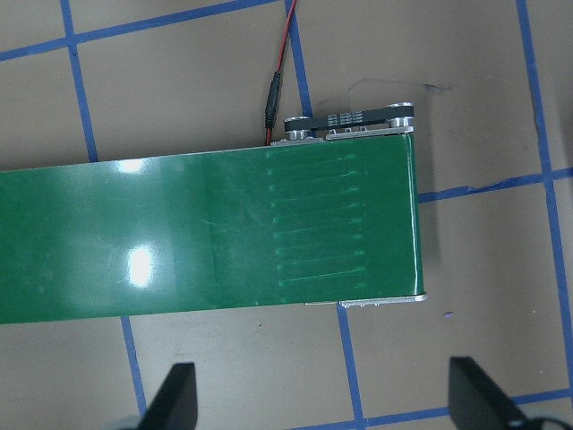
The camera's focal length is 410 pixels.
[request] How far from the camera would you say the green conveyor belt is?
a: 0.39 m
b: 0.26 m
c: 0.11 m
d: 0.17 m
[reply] a: 0.39 m
